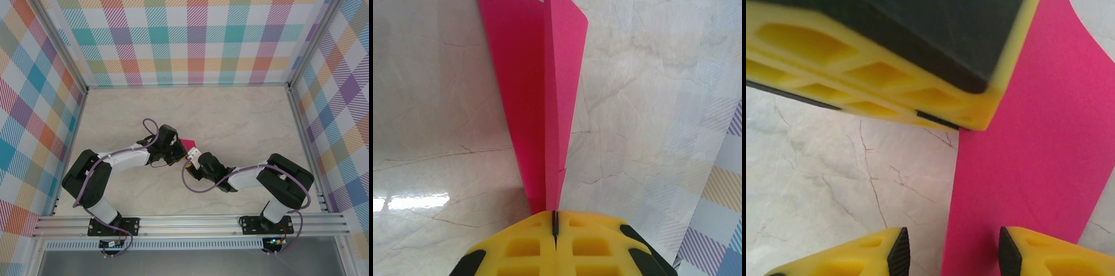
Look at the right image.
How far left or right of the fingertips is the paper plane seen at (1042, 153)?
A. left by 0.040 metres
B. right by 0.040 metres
B

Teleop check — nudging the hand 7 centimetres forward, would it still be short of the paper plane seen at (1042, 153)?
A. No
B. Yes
A

